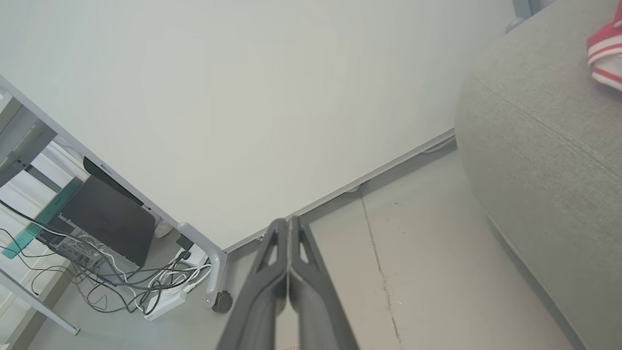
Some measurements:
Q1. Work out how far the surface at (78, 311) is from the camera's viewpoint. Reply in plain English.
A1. 149.4 centimetres, roughly.

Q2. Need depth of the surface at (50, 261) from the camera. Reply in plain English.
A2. Somewhere near 196.7 centimetres.

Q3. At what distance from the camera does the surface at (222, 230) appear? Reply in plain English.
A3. It's about 85.8 centimetres away.

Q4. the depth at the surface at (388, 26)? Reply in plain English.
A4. About 58.9 centimetres.

